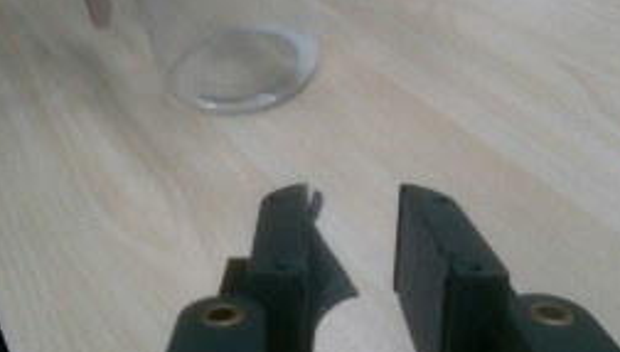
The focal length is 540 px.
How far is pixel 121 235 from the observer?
20.3 cm

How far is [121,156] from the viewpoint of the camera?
0.234 meters

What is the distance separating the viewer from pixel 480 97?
0.798ft

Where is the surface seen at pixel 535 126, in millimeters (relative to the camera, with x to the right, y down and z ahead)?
(95, -21, 227)

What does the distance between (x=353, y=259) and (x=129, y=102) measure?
14.2cm

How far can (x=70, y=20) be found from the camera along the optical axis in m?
0.318

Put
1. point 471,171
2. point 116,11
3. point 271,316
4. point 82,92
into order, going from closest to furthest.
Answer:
1. point 271,316
2. point 471,171
3. point 82,92
4. point 116,11

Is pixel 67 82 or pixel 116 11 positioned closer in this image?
pixel 67 82

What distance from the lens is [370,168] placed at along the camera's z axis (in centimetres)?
21.8

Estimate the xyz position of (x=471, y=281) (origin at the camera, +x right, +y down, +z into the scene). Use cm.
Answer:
(2.2, 1.4, 7.3)

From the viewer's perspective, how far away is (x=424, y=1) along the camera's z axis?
0.304 m

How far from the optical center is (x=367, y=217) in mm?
201

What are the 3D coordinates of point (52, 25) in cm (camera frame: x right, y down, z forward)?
(-15.2, -8.9, 31.7)

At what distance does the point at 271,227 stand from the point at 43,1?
0.321 m

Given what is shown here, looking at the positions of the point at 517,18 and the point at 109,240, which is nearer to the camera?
the point at 109,240

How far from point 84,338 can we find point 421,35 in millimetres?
212

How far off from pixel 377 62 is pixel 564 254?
0.129m

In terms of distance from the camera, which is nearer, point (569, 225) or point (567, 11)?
point (569, 225)

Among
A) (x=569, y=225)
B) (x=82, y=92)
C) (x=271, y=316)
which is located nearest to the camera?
(x=271, y=316)

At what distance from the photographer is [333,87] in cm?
25.6

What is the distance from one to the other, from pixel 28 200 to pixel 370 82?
0.160 m

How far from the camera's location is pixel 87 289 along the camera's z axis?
0.187m

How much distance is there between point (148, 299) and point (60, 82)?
5.89 inches
